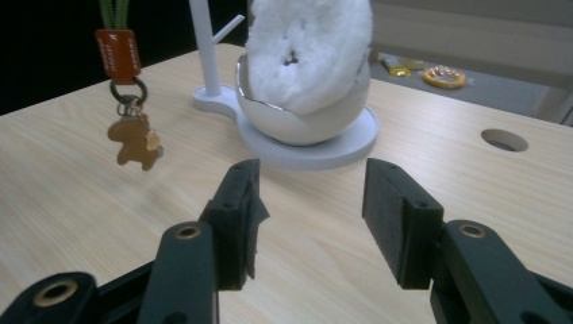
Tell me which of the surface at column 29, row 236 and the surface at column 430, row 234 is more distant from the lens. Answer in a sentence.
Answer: The surface at column 29, row 236 is the more distant one.
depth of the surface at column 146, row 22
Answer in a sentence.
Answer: The surface at column 146, row 22 sits about 66.0 cm away.
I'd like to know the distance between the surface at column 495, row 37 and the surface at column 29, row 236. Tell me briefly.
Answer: Around 166.3 cm.
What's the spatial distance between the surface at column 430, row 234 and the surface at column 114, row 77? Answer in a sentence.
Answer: I'd say 23.5 cm.
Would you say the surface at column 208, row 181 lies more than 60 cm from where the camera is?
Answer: no
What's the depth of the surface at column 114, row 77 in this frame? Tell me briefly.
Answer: About 21.9 cm from the camera.
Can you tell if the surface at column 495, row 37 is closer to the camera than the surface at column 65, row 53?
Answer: no
